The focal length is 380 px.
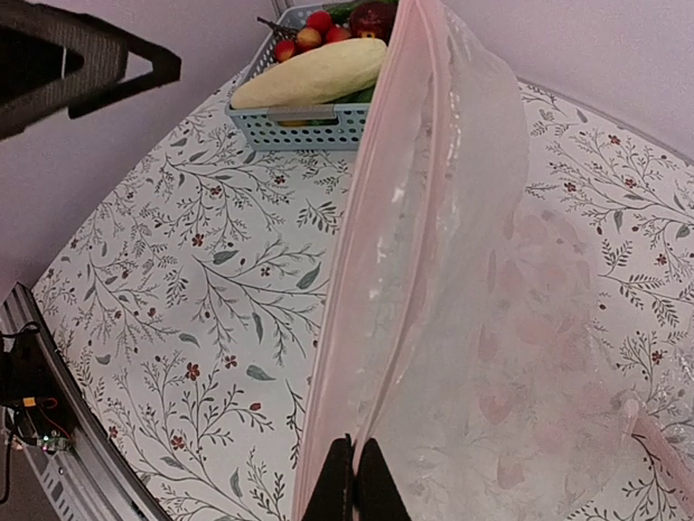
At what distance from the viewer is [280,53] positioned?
50.2cm

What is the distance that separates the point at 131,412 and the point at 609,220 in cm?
57.3

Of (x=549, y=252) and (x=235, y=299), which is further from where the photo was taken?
(x=235, y=299)

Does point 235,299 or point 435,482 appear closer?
point 435,482

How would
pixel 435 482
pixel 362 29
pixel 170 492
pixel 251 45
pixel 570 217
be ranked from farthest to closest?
1. pixel 251 45
2. pixel 362 29
3. pixel 570 217
4. pixel 170 492
5. pixel 435 482

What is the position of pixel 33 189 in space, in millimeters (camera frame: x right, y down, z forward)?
(-496, -110, 454)

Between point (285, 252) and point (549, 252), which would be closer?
point (549, 252)

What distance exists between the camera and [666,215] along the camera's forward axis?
0.34 m

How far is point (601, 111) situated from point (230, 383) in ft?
1.99

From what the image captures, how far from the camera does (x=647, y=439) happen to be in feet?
0.81

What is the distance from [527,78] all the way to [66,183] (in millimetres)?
753

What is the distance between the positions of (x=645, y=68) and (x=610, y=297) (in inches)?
12.55

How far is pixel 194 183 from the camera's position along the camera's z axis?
496 mm

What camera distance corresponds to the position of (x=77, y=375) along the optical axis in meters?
0.38

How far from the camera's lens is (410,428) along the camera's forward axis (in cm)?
29.2

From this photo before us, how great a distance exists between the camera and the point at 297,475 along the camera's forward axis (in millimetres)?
296

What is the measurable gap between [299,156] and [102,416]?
0.41 m

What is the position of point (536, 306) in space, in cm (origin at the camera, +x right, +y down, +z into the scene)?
(17.7, 4.3, 32.5)

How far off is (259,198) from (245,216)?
0.03 meters

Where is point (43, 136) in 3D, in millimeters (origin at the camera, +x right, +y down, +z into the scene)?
(-463, -188, 432)

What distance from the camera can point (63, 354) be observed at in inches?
15.88

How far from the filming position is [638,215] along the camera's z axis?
0.35m

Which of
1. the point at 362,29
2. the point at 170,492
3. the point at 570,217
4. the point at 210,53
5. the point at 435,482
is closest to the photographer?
the point at 435,482
